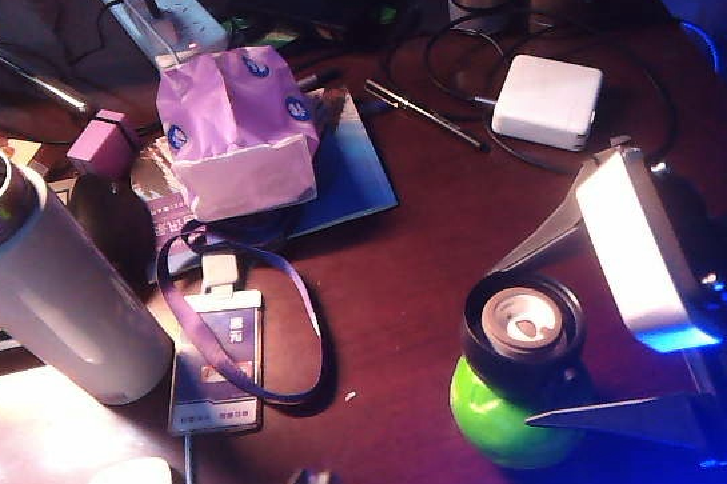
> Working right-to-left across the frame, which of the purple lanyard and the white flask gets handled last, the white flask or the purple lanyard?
The white flask
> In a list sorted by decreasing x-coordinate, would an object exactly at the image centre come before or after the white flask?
Before
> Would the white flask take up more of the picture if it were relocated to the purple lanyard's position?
No
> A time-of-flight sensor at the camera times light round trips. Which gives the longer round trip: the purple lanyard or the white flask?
The purple lanyard
